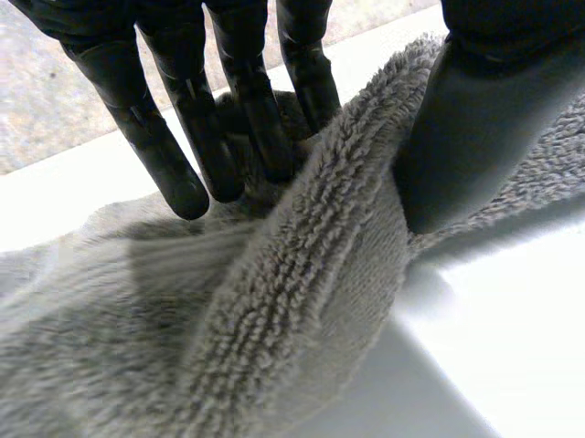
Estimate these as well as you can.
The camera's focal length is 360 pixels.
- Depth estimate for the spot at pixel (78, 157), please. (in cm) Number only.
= 48.9
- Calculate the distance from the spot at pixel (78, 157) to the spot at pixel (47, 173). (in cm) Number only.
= 4.3
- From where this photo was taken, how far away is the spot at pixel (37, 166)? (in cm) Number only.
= 50.3
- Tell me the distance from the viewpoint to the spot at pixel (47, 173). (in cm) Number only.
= 47.1
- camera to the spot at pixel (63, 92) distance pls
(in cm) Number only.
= 50.9
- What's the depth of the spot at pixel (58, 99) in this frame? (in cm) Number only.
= 51.0
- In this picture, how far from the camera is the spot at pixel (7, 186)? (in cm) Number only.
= 46.1
